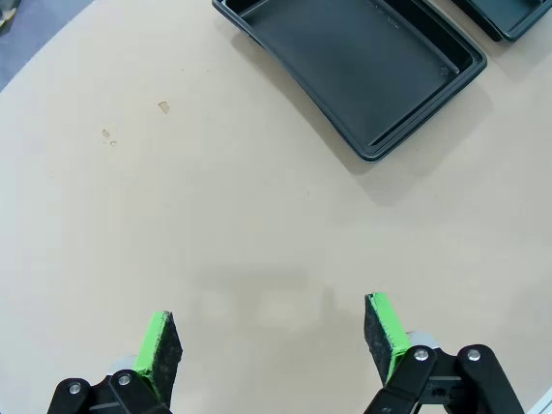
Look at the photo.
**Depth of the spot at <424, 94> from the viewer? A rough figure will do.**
~25 cm

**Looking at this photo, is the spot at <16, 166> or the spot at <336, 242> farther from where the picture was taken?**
The spot at <16, 166>

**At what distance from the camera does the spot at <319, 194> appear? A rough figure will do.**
~25 cm

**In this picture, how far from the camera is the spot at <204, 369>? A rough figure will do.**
~24 cm

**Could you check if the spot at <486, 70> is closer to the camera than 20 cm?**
Nope

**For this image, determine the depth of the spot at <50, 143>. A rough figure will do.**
~28 cm

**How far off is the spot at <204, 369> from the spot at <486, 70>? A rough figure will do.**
~34 cm

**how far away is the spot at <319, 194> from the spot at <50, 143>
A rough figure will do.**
~25 cm

